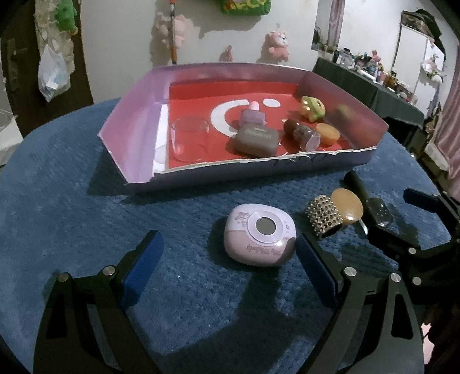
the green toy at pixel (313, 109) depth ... 24.7 cm
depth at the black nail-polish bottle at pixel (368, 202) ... 13.9 cm
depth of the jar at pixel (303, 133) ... 19.7 cm
